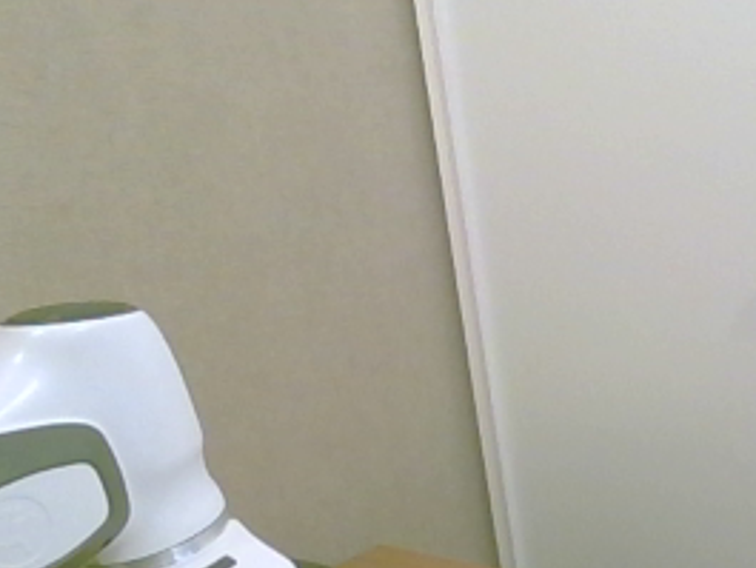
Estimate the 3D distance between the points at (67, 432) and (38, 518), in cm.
4.3
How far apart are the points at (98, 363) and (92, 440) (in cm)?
4.2
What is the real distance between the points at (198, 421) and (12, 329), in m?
0.103
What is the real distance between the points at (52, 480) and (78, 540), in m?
0.032
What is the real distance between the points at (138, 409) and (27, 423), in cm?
5.7
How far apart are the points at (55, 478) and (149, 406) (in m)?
0.068
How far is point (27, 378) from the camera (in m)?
0.545
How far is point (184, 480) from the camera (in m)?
0.601
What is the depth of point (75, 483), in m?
0.535
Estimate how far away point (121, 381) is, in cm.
56.9
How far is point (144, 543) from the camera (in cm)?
59.1
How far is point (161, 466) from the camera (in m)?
0.587
